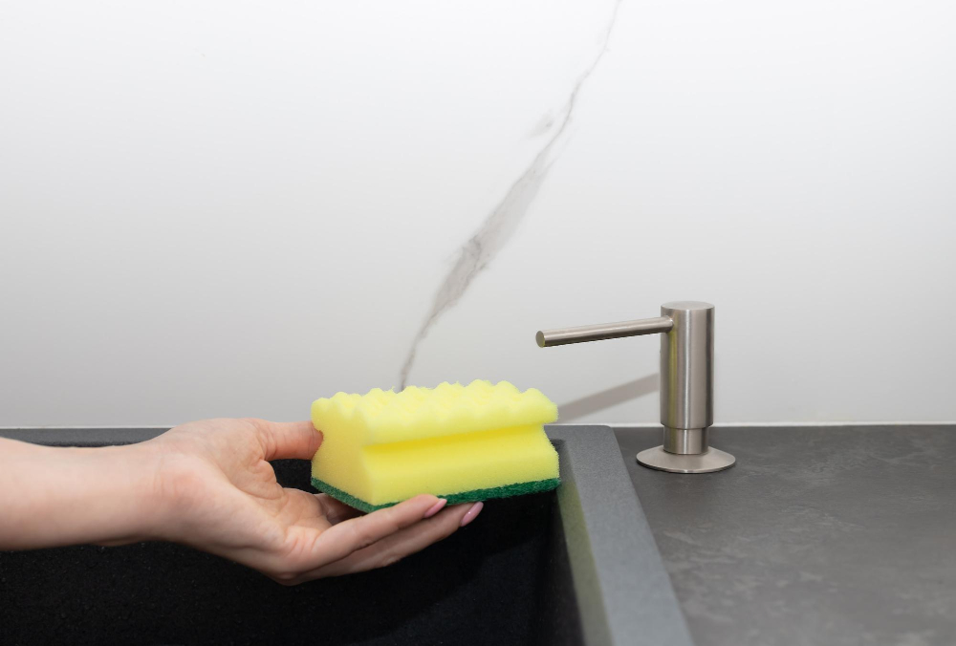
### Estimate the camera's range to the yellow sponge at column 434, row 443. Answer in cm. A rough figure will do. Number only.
67

